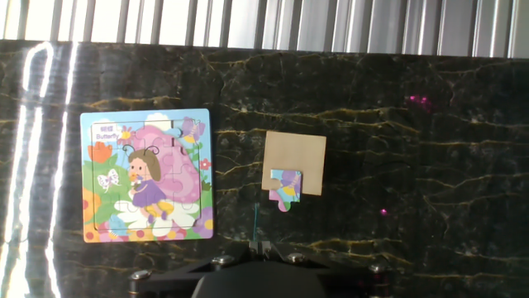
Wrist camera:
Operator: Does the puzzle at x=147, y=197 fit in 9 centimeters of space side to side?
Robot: no
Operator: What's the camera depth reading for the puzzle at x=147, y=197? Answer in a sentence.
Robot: Looking through the camera, the puzzle at x=147, y=197 is about 42.1 centimeters away.
